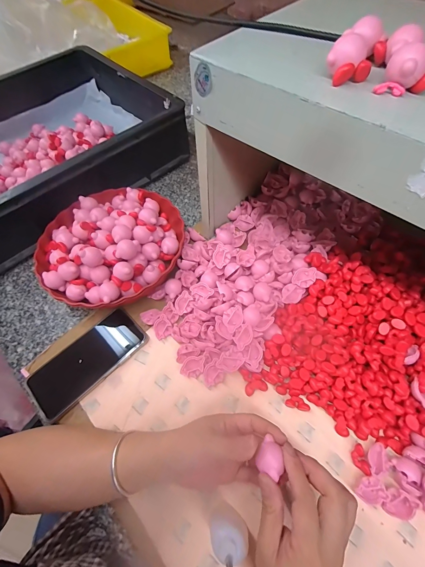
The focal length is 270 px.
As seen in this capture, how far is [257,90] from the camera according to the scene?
9.45 inches

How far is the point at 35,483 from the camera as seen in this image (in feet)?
0.904

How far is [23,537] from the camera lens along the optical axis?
1.582 ft

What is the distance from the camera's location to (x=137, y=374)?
0.385m

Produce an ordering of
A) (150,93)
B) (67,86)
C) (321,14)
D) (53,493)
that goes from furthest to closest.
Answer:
(67,86) > (150,93) > (321,14) > (53,493)

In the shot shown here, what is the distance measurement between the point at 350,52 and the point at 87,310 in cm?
45.3

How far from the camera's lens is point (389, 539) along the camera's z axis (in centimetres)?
29.0

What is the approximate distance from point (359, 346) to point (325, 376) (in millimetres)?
59

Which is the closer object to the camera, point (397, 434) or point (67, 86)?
point (397, 434)

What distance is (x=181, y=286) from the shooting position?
0.425 metres

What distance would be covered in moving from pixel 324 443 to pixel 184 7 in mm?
1762

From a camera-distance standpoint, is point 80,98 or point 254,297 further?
point 80,98

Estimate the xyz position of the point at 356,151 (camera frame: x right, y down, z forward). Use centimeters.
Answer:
(11.6, -10.7, 21.8)

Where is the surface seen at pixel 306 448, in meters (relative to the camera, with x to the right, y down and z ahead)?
(0.118, 0.207, 0.337)

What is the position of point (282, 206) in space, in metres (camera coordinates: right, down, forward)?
(0.126, -0.139, 0.482)

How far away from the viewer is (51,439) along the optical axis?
30.2 centimetres

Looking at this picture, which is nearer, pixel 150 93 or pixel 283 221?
pixel 283 221

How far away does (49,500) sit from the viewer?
0.284 metres

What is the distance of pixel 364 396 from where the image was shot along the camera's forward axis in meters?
0.339

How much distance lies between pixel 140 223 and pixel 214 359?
0.766 feet

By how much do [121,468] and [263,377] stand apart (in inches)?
7.83

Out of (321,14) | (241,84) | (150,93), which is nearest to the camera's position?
(241,84)

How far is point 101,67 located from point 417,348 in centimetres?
86.3
